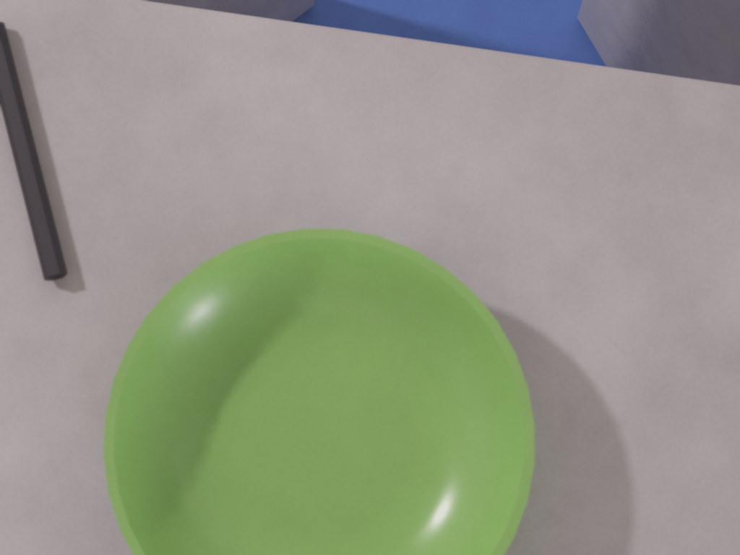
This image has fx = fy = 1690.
Operator: How far is the bowl at x=319, y=408 from where the picture was taken (cm)?
Robot: 50.7
Operator: Please tell me the depth of the spot at pixel x=347, y=438 as seen from the camera. Measure in cm.
Robot: 50.5
Operator: If I'm looking through this camera, how far away is the spot at pixel x=195, y=18 (cm)?
Robot: 53.0
Operator: How far into the scene is the spot at pixel x=715, y=518, counting from the camera (cm)?
Robot: 50.3
Operator: I want to know how far the spot at pixel x=473, y=149 is from the camera. Measure in cm.
Robot: 52.2
